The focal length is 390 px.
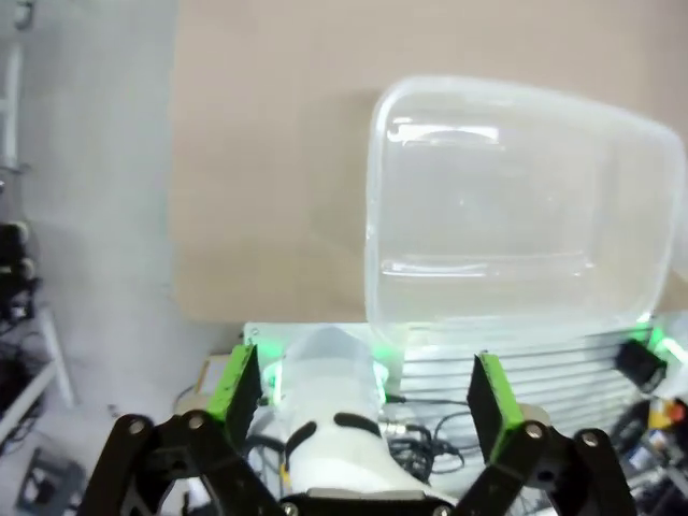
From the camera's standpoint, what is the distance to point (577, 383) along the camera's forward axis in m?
0.67

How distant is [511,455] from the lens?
8.4 centimetres

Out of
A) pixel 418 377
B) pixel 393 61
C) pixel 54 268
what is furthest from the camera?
pixel 54 268

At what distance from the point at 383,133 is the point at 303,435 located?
1.041 ft

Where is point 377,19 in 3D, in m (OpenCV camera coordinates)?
(0.031, -0.227, 0.314)

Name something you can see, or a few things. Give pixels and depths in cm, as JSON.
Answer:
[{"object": "basket", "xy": [516, 205], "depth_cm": 38.5}]

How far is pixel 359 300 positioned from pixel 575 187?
278 millimetres

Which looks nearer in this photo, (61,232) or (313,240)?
(313,240)

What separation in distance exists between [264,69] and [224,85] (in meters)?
0.04

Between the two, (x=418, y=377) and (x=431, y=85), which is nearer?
(x=431, y=85)

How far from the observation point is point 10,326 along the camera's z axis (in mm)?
1162

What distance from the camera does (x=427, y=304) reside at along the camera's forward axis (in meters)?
0.41

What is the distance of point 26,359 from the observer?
128.8 centimetres

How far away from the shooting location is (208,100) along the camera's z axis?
12.71 inches

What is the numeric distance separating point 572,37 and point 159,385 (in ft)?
5.36

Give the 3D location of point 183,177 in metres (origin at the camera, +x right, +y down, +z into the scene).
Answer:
(-0.153, -0.081, 0.344)

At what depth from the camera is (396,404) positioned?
2.029 ft

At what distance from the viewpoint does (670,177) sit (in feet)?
1.29
